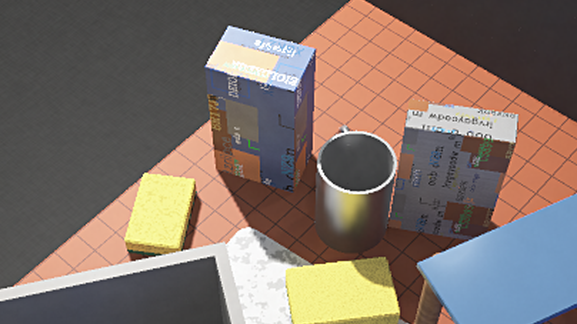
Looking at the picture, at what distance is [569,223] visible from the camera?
0.89m

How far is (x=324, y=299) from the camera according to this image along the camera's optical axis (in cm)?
95.8

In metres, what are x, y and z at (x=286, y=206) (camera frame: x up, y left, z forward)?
(-0.051, 0.003, 1.068)

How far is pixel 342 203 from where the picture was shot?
3.140 ft

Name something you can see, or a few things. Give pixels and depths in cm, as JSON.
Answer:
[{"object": "sponge", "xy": [160, 214], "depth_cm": 103.0}]

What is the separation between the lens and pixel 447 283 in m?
0.85

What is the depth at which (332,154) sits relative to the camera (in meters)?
1.00

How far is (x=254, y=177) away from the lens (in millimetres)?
1083

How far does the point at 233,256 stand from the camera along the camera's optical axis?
3.367ft

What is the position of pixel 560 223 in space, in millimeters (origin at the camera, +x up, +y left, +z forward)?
(-58, -253, 890)

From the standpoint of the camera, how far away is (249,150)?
104.5 centimetres
